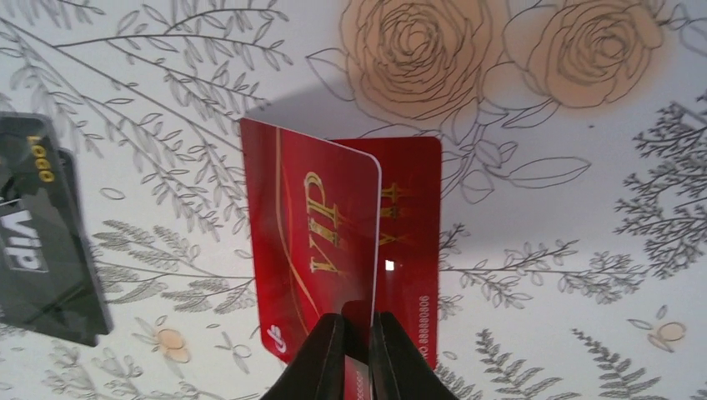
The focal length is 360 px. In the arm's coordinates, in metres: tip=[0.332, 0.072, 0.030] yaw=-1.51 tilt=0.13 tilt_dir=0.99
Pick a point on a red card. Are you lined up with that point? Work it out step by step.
Red card: pixel (408, 156)
Going straight down, the gripper lands at: (369, 285)
Error right in the picture ≈ 0.012 m
Error up in the picture ≈ 0.042 m
Picture right, in the arm's axes = (cos(yaw), sin(yaw)) = (cos(-1.51), sin(-1.51)) = (0.061, -0.998)
Picture up, in the arm's axes = (-sin(yaw), cos(yaw)) = (0.998, 0.061)
Move = error right × picture right + error up × picture up = 0.012 × (0.061, -0.998) + 0.042 × (0.998, 0.061) = (0.043, -0.009) m
Goal = tip + move = (0.332, 0.072) + (0.043, -0.009) = (0.375, 0.063) m
Length of the move = √(0.043² + (-0.009)²) = 0.044 m
Lined up (within 0.02 m)? 0.044 ≥ 0.02, so no
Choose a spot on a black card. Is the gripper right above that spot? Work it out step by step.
Black card: pixel (50, 297)
Going straight down, the gripper lands at: (369, 285)
Error right in the picture ≈ -0.125 m
Error up in the picture ≈ -0.016 m
Picture right, in the arm's axes = (cos(yaw), sin(yaw)) = (cos(-1.51), sin(-1.51)) = (0.061, -0.998)
Picture up, in the arm's axes = (-sin(yaw), cos(yaw)) = (0.998, 0.061)
Move = error right × picture right + error up × picture up = -0.125 × (0.061, -0.998) + (-0.016) × (0.998, 0.061) = (-0.024, 0.124) m
Goal = tip + move = (0.332, 0.072) + (-0.024, 0.124) = (0.308, 0.196) m
Length of the move = √((-0.024)² + 0.124²) = 0.126 m
Lined up (within 0.02 m)? 0.126 ≥ 0.02, so no
